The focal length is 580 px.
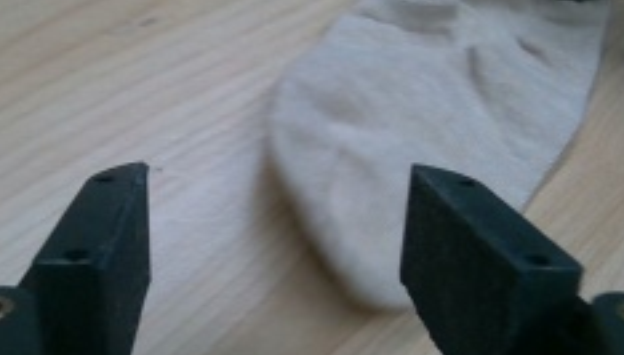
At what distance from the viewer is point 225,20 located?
0.663ft

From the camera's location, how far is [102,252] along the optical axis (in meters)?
0.071

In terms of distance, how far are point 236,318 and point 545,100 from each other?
13.2 centimetres

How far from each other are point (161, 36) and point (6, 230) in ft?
0.279

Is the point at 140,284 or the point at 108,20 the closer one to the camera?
the point at 140,284

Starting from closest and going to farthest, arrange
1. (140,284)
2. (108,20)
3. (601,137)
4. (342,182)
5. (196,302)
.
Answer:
(140,284)
(196,302)
(342,182)
(108,20)
(601,137)

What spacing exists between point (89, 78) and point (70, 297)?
12.1cm

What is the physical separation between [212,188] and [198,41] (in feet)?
0.193

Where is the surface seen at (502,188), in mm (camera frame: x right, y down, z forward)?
(56, 3, 184)

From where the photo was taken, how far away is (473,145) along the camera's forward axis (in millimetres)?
191

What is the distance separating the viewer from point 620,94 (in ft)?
0.742

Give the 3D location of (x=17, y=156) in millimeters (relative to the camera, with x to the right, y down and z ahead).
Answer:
(-83, -6, 152)

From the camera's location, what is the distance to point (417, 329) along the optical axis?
153 mm

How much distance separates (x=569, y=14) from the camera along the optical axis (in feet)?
0.766

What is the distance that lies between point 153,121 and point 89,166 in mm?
25

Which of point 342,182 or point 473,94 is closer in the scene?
point 342,182

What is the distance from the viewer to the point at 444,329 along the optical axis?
0.302 ft

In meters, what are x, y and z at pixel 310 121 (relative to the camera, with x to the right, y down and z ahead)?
(-0.001, -0.017, 0.175)

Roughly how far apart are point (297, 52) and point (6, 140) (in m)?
0.099

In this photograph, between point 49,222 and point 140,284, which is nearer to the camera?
point 140,284

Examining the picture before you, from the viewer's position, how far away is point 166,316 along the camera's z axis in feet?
0.456

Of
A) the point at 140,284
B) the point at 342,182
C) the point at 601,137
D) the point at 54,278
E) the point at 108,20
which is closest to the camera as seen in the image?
the point at 54,278

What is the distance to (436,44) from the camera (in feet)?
0.695
